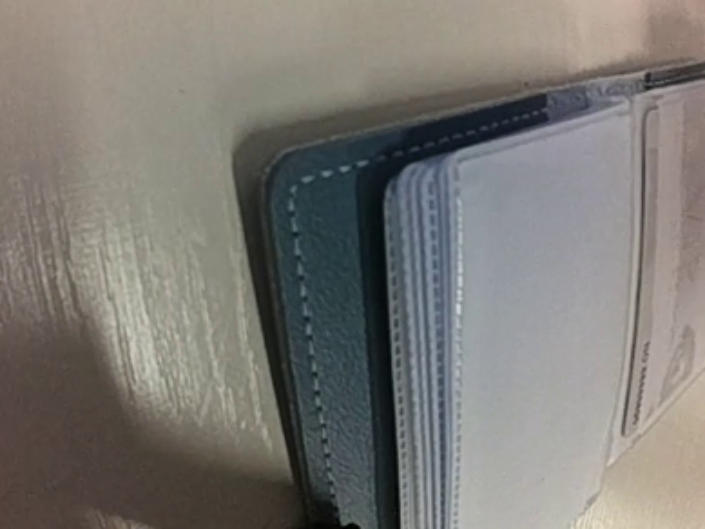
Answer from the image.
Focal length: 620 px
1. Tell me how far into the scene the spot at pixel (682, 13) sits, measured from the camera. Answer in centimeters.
14.6 centimeters
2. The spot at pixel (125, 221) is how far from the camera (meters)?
0.068 meters
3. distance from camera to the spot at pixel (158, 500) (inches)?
3.1 inches
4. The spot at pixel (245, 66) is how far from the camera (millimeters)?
73 millimeters
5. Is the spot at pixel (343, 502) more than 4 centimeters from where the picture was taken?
yes
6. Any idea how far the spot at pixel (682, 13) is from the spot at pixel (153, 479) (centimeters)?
16.8 centimeters
